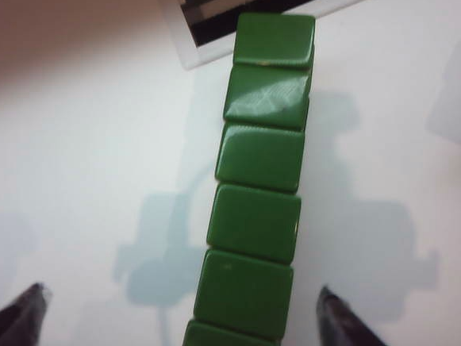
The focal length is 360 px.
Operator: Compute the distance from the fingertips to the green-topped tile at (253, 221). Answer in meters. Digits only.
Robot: 0.088
